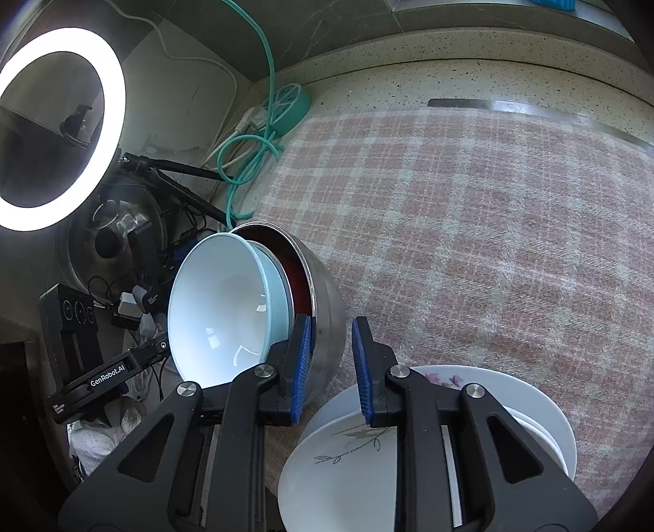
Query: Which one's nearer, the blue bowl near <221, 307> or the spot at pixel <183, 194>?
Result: blue bowl near <221, 307>
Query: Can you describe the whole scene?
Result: A black two-fingered gripper reaches over a counter covered by a checked cloth, with stacked bowls and plates in front of it. On the left there is a lit ring light along with a clutter of cables and black equipment. A teal cord runs down from the top of the picture.
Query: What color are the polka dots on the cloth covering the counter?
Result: The cloth has no polka dots; it has a pink and white checked pattern.
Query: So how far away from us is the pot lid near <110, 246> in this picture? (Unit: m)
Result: 0.395
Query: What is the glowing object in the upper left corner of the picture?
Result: It is a ring light giving off white light.
